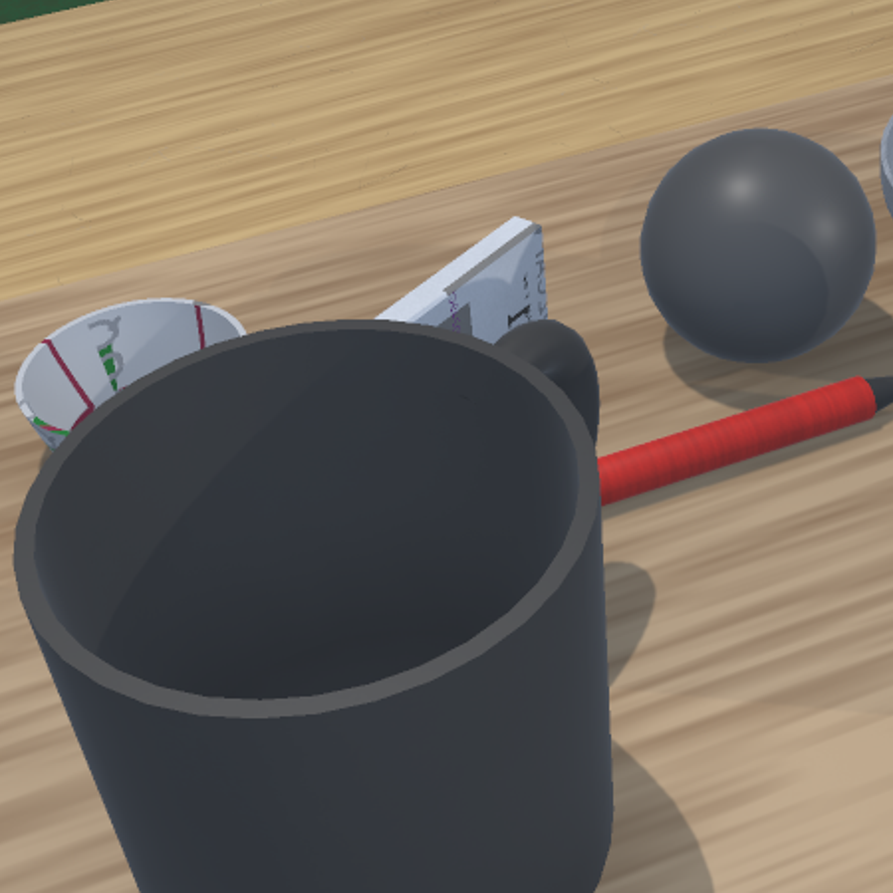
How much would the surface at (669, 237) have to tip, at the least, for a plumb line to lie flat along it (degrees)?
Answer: 26 deg
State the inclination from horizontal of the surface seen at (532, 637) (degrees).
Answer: 90 deg
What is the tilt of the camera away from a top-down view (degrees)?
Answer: 50 deg
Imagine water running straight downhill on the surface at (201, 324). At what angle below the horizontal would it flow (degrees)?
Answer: 77 deg
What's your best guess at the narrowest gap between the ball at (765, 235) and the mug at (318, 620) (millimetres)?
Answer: 56 mm
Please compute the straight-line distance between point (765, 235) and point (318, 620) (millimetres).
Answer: 130 mm
